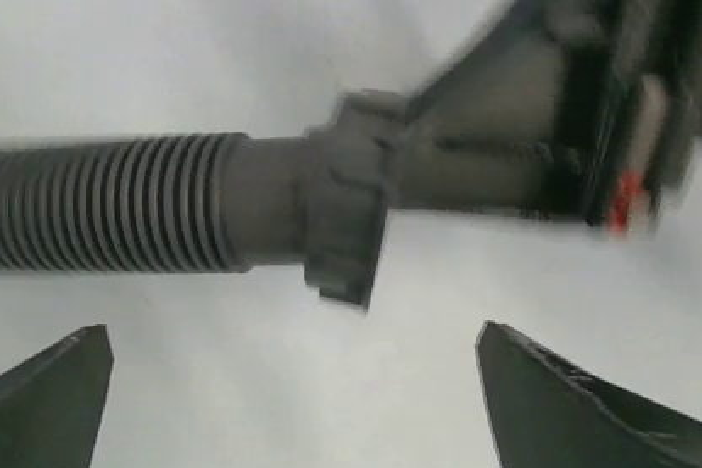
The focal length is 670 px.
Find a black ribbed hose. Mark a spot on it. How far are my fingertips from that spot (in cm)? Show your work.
Where the fingertips would meet: pixel (288, 328), depth ≈ 14.9 cm
Black ribbed hose: pixel (200, 202), depth ≈ 20.1 cm
Ahead = object depth - fingertip depth = 20.1 - 14.9 = 5.2 cm
Right of the fingertips ≈ -2.7 cm
Down from the fingertips ≈ -3.2 cm
Distance = sqrt(ahead^2 + right^2 + down^2) = sqrt(5.2^2 + (-2.7)^2 + (-3.2)^2) = 6.7 cm
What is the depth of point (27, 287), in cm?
30.3
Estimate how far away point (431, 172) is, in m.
0.207
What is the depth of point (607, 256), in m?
0.367
